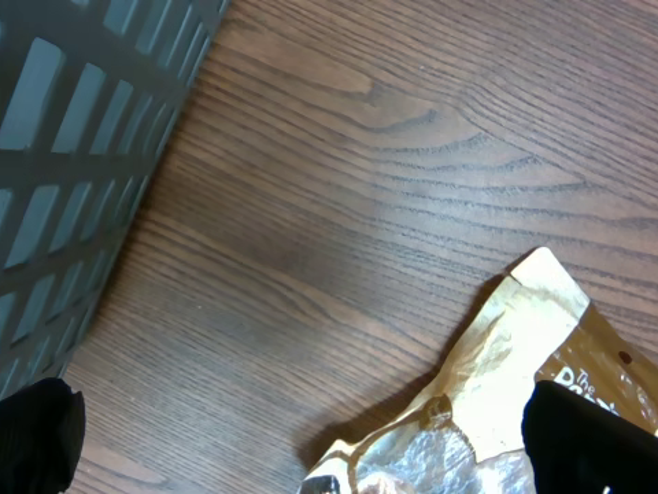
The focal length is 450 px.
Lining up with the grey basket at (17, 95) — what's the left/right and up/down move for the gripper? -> 57 millimeters left, then 60 millimeters up.
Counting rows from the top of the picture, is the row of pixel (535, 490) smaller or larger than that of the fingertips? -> Larger.
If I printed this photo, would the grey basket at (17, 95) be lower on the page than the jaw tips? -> No.
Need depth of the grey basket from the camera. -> 95 millimeters.
